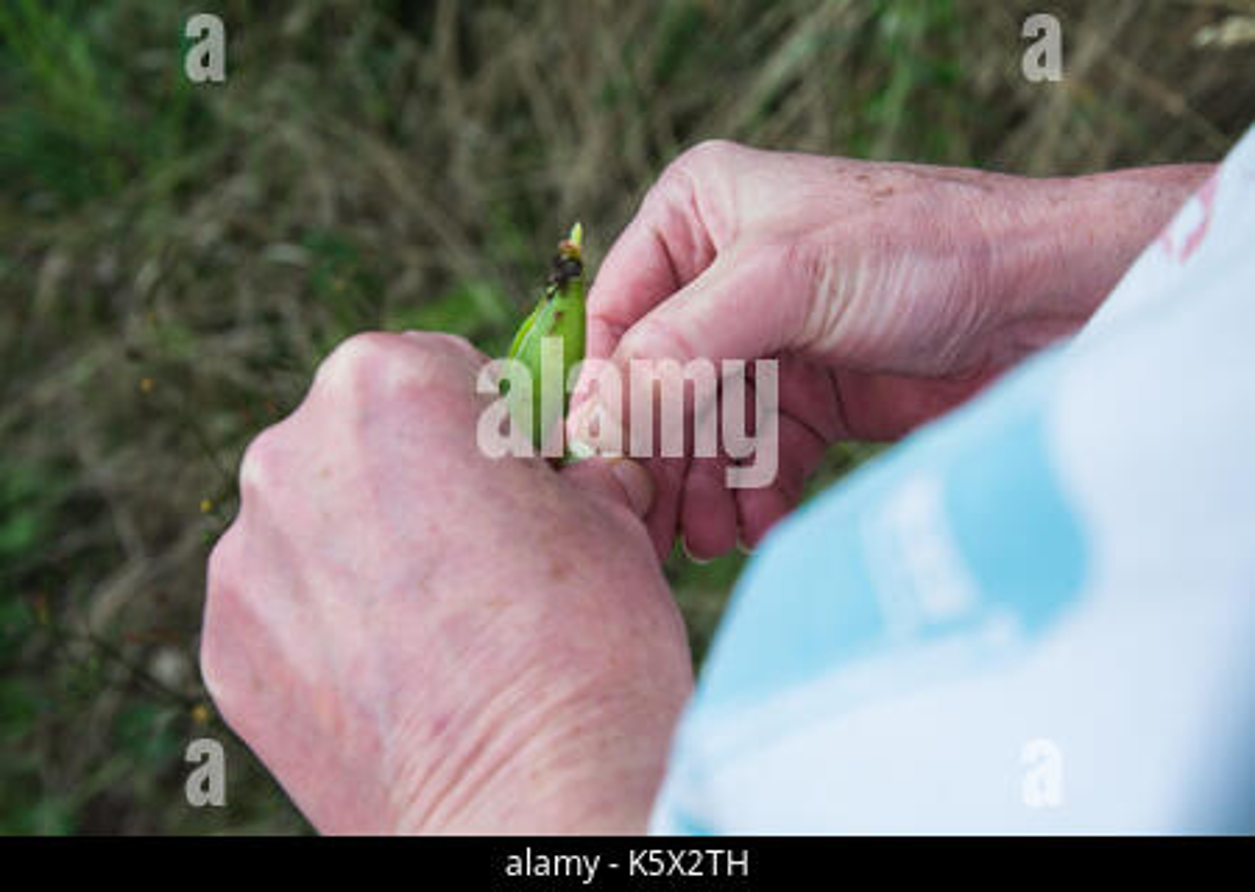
Q: width of the green bean pod in centimeters? Leave out the unit.
A: 1.4
Q: What's the camera depth reading for the green bean pod in centimeters? Leave out the unit.
A: 35.0
